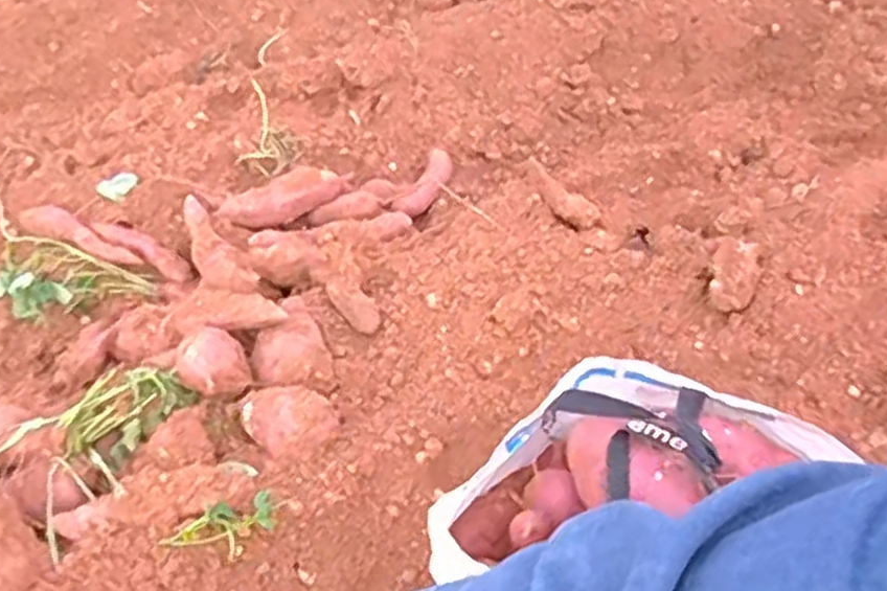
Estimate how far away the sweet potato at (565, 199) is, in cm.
130.6
